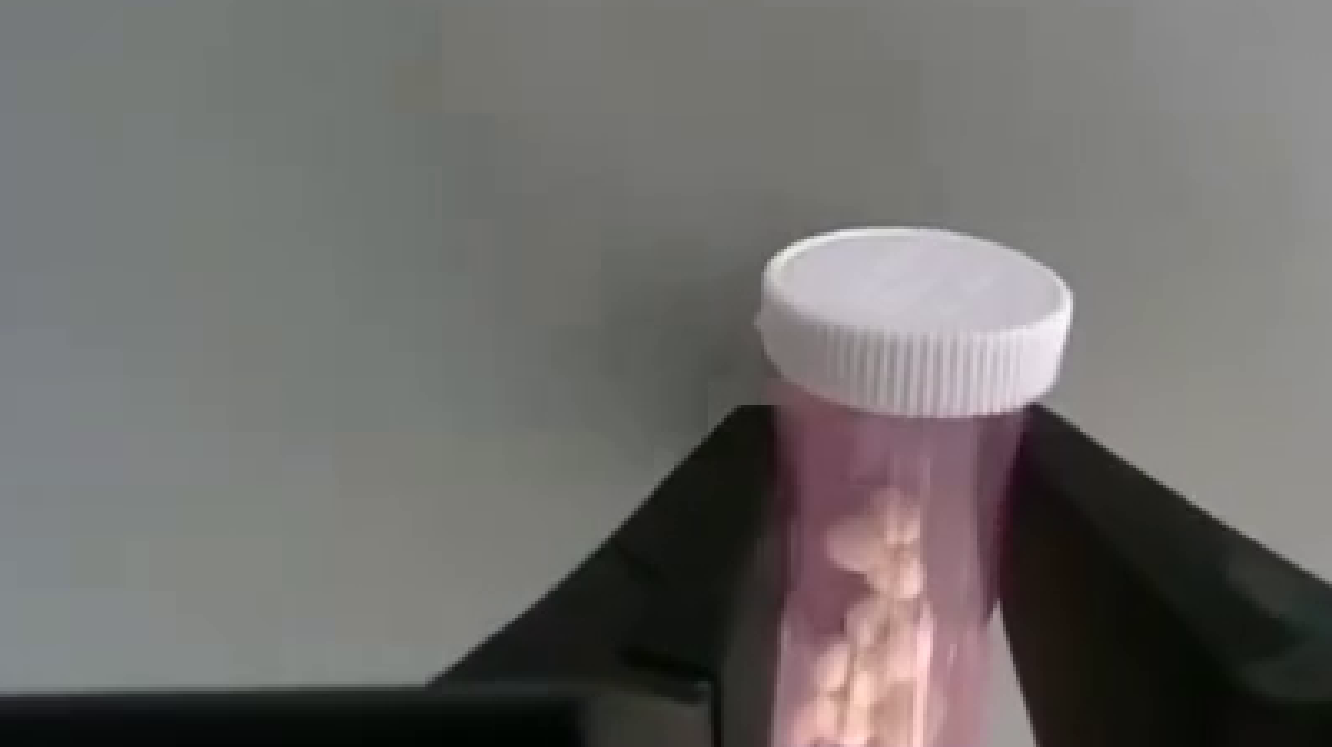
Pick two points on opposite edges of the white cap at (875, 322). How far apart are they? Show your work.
True size ≈ 2.7 cm
Edges: (759, 322), (1071, 322)
Apparent size = 1071 - 759 = 312 px
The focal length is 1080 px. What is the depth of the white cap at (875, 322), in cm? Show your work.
Depth = focal length × true size / apparent size = 1080 × 2.7 / 312 = 9.3 cm
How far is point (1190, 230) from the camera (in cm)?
11.1
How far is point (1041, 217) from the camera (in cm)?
11.0
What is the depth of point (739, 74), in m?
0.104
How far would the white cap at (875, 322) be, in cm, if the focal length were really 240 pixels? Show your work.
Depth = focal length × true size / apparent size = 240 × 2.7 / 312 = 2.1 cm
